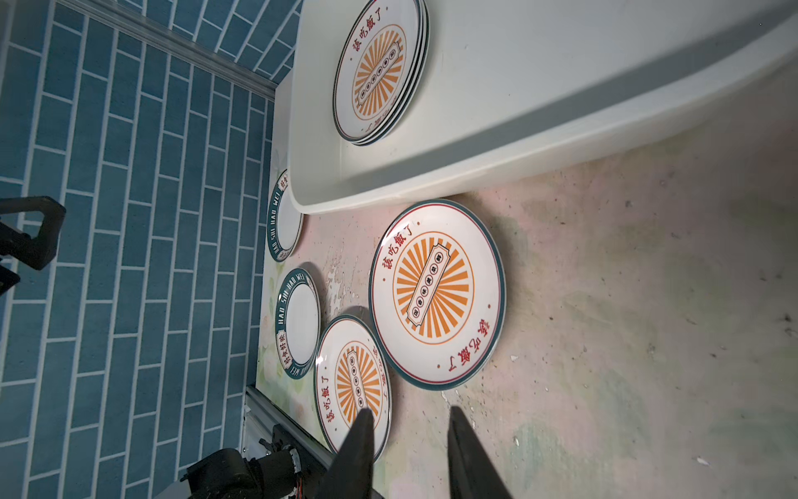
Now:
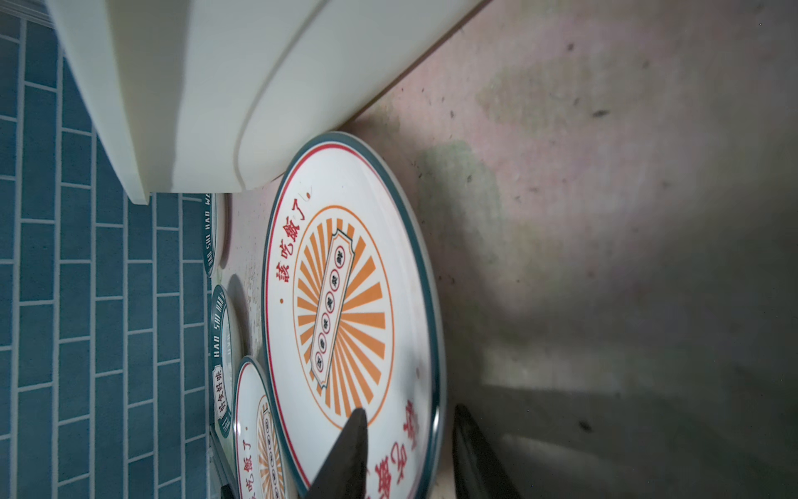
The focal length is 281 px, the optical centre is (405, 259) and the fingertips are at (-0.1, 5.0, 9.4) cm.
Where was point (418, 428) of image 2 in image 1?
[489, 327]
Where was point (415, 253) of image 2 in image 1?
[495, 257]
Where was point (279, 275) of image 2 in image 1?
[384, 264]
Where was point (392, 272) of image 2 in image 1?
[476, 266]
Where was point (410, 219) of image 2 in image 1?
[493, 243]
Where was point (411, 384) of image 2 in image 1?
[484, 312]
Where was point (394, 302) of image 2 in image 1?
[476, 279]
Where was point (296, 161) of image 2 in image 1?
[413, 207]
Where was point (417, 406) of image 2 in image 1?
[488, 320]
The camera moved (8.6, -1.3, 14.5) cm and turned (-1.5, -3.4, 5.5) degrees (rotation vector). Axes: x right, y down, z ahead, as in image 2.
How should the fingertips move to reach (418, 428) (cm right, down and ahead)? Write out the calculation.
Match in image 1: (489, 327)
Lens distortion: small
With the camera's turn undone = (489, 327) rotated by (1.5, 3.4, -5.5) degrees = (513, 311)
Disparity in y = 311 - 428 = -117 px
Pixels from centre = 311 - 259 = 52 px
Depth = (focal length * move down - pixels from centre * move ahead) / disparity = (281 * (-1.3) - 52 * 14.5) / (-117) = (-365.3 - 754) / (-117) = -1119.3 / (-117) = 9.6 cm
Right of the camera: about 0.4 cm
Down from the camera: about 5.3 cm
From the fingertips = (right, down, depth) - fingertips = (0.4, 5.3, 9.6) - (-0.1, 5.0, 9.4) = (0.5, 0.3, 0.2) cm
Between the fingers? yes
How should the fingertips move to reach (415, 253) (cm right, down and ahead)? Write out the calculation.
Match in image 1: (495, 257)
Lens distortion: small
With the camera's turn undone = (495, 257) rotated by (1.5, 3.4, -5.5) degrees = (513, 240)
Disparity in x = 513 - 415 = 98 px
Pixels from centre = 513 - 405 = 108 px
Depth = (focal length * move right - pixels from centre * move ahead) / disparity = (281 * 8.6 - 108 * 14.5) / 98 = (2416.6 - 1566) / 98 = 850.6 / 98 = 8.7 cm
Right of the camera = (x - centre x) * depth / focal length = (415 - 405) * 8.7 / 281 = 0.3 cm
Down from the camera = (y - centre y) * depth / focal length = (253 - 259) * 8.7 / 281 = -0.2 cm
From the fingertips = (right, down, depth) - fingertips = (0.3, -0.2, 8.7) - (-0.1, 5.0, 9.4) = (0.4, -5.2, -0.7) cm
Between the fingers? no
